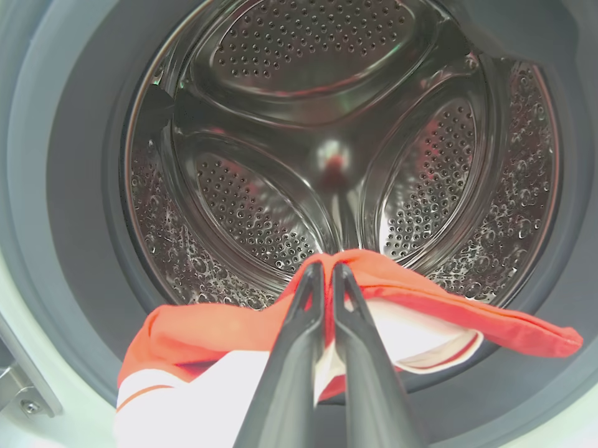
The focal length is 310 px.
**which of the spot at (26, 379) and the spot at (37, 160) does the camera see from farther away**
That would be the spot at (26, 379).

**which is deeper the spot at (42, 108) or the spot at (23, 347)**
The more distant is the spot at (23, 347).

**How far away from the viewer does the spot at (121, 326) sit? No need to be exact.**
180 mm from the camera.

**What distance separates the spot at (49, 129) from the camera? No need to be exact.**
Its depth is about 133 mm.

